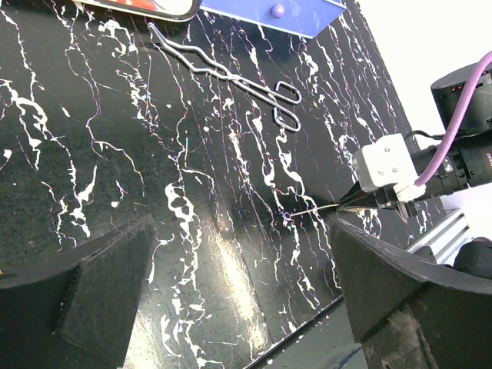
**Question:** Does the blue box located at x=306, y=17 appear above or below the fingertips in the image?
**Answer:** above

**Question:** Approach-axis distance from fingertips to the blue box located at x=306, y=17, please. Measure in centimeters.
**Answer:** around 42 cm

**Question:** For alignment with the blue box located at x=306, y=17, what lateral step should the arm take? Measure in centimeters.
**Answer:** right by 9 cm

